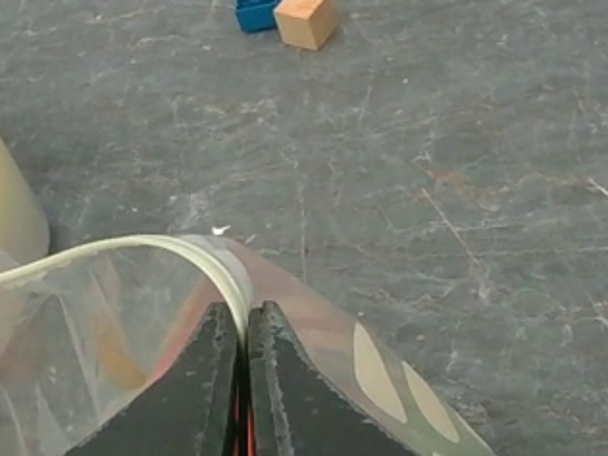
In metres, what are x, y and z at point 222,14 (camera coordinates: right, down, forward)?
(-0.064, -0.164, 0.634)

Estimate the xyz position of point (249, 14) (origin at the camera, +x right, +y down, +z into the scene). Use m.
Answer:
(-0.040, -0.153, 0.596)

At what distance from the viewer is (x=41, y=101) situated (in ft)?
2.045

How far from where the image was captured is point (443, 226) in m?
0.459

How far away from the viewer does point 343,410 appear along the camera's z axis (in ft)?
0.309

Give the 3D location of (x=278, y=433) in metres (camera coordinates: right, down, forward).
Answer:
(-0.003, 0.021, 0.087)

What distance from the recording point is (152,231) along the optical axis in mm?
522

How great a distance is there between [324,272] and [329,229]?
0.098 feet

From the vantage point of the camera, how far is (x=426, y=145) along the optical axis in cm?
49.8

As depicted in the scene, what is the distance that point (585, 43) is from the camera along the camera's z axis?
520 millimetres

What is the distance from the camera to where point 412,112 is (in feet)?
1.700

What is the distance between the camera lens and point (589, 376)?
0.387 metres

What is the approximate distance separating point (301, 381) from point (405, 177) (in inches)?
15.37

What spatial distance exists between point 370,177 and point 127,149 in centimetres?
17.6

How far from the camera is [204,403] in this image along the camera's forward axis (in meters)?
0.096
